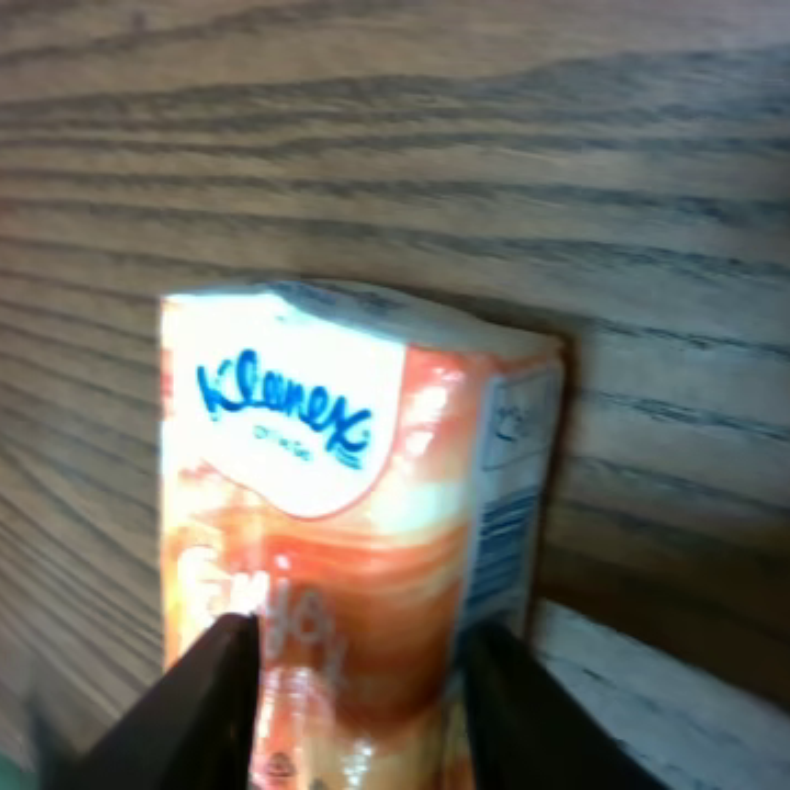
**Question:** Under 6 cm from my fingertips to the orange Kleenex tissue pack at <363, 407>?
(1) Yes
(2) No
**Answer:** (1)

